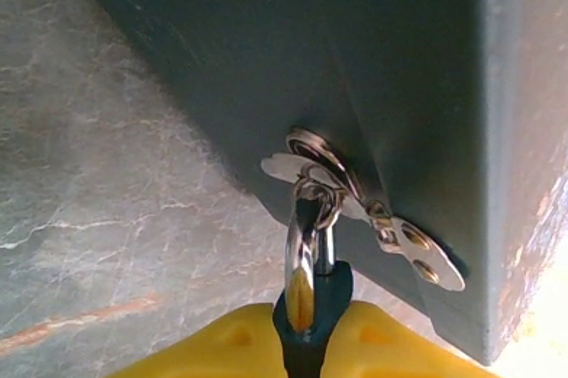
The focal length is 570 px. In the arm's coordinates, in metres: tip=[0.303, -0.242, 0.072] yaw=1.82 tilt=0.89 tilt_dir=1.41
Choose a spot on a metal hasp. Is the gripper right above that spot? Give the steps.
Metal hasp: at (419, 251)
Where the gripper would land: (92, 164)
Offset right in the image ≈ 0.020 m
Offset up in the image ≈ 0.011 m, ignoring height (the point only appears below the landing spot because of the viewpoint)
Image right, in the arm's axes = (cos(yaw), sin(yaw)) = (cos(1.82), sin(1.82)) = (-0.247, 0.969)
Image up, in the arm's axes = (-sin(yaw), cos(yaw)) = (-0.969, -0.247)
Move = offset right × image right + offset up × image up = 0.020 × (-0.247, 0.969) + 0.011 × (-0.969, -0.247) = (-0.016, 0.017) m
New position = tip + move = (0.303, -0.242) + (-0.016, 0.017) = (0.287, -0.225) m
Length of the move = √((-0.016)² + 0.017²) = 0.023 m
Lined up (within 0.02 m)? 0.023 ≥ 0.02, so no
